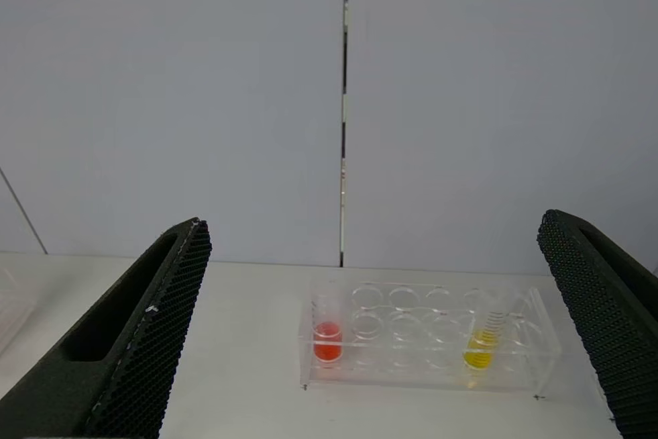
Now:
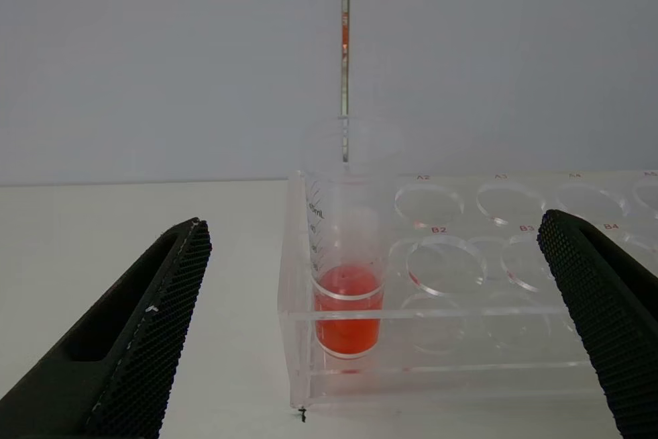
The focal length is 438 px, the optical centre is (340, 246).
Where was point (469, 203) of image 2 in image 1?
[405, 288]
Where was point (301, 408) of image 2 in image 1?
[304, 384]
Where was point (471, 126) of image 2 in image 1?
[412, 244]
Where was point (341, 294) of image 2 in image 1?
[323, 334]
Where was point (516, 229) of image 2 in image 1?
[423, 306]
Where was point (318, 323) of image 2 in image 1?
[314, 345]
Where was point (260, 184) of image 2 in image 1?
[294, 266]
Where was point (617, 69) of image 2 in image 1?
[489, 221]
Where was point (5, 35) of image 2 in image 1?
[177, 192]
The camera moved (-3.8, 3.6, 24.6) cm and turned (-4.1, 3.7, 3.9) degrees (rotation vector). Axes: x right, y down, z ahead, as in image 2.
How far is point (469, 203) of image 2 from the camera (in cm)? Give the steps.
Same point in image 1: (405, 288)
Lens distortion: small
Corrected for the turn = (405, 288) rotated by (4.1, -3.7, -3.9) degrees = (378, 253)
Parallax in x = 378 - 469 = -91 px
Pixels from centre = 378 - 340 = 38 px
Depth = (focal length * move right - pixels from centre * move ahead) / parallax = (438 * (-3.8) - 38 * 24.6) / (-91) = (-1664.4 - 934.8) / (-91) = -2599.2 / (-91) = 28.6 cm
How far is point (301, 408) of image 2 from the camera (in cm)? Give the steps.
Same point in image 1: (304, 384)
Lens distortion: small
Corrected for the turn = (304, 384) rotated by (4.1, -3.7, -3.9) degrees = (285, 354)
Parallax in y = 354 - 408 = -54 px
Pixels from centre = 354 - 246 = 108 px
Depth = (focal length * move down - pixels from centre * move ahead) / parallax = (438 * 3.6 - 108 * 24.6) / (-54) = (1576.8 - 2656.8) / (-54) = -1080 / (-54) = 20.0 cm
